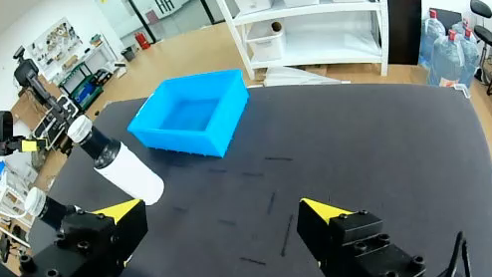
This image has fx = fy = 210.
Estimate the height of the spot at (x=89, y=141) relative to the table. roughly 168 mm
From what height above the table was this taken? roughly 276 mm
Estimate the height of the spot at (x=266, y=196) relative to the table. roughly 0 mm
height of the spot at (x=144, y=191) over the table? roughly 40 mm
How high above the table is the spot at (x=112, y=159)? roughly 126 mm
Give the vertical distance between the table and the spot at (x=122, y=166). roughly 106 mm
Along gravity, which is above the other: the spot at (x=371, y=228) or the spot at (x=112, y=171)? the spot at (x=371, y=228)
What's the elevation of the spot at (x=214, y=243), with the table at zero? roughly 0 mm
